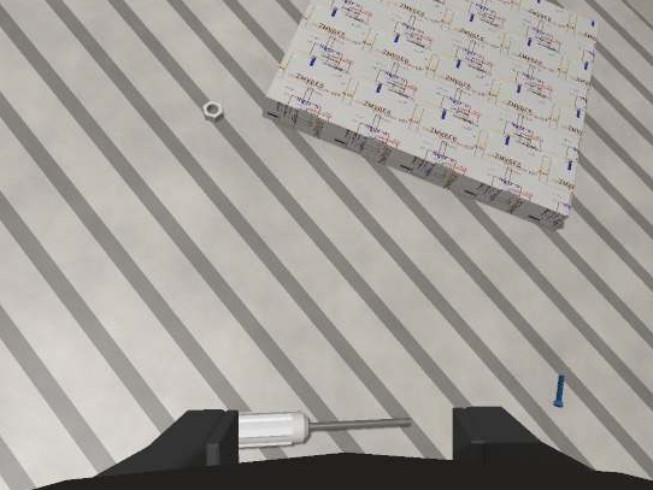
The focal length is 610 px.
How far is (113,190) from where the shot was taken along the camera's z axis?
0.41m

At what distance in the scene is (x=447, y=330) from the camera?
1.382 feet

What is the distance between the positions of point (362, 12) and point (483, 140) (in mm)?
142

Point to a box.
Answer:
[440,75]

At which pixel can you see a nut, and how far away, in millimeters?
(215, 107), 451 millimeters

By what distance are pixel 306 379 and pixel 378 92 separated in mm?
218

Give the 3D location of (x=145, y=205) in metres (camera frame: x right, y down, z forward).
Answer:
(-0.122, -0.027, 0.416)

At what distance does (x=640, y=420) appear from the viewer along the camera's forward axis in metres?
0.42

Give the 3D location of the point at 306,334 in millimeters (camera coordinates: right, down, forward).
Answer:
(-13, 59, 402)

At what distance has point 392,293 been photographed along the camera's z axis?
1.392ft

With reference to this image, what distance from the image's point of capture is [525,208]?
455mm

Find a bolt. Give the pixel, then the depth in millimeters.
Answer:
(559, 391), 414 millimeters

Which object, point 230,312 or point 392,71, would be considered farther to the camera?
point 392,71

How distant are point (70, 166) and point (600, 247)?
39.7cm

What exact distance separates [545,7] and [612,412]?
34.4cm

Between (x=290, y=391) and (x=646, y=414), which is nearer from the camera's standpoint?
(x=290, y=391)

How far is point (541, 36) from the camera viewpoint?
51.2cm

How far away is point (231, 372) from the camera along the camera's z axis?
38.4cm

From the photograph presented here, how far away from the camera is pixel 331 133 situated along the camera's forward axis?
1.474 ft

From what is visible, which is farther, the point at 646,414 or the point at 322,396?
the point at 646,414

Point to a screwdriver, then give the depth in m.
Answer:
(293, 427), 0.359 m
